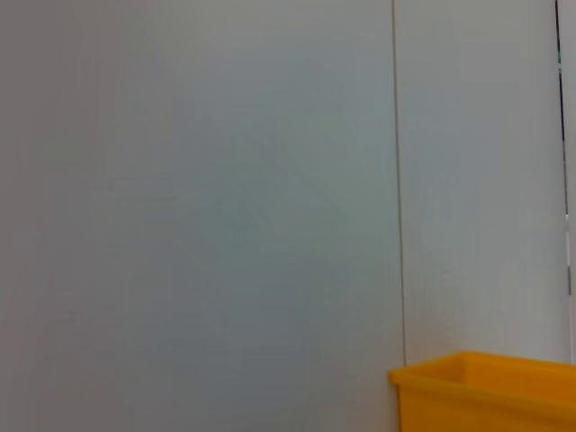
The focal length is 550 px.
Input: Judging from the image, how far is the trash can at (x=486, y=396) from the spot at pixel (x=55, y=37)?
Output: About 41.2 centimeters
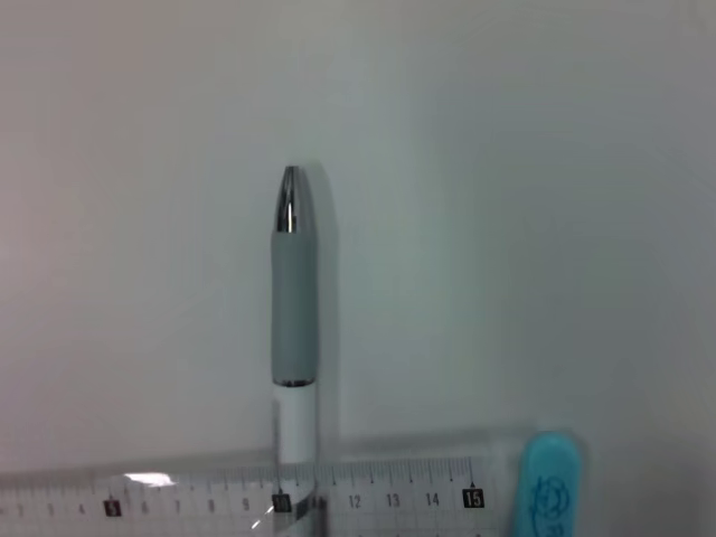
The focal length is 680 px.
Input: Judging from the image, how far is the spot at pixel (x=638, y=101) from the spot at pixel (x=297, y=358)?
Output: About 10.4 centimeters
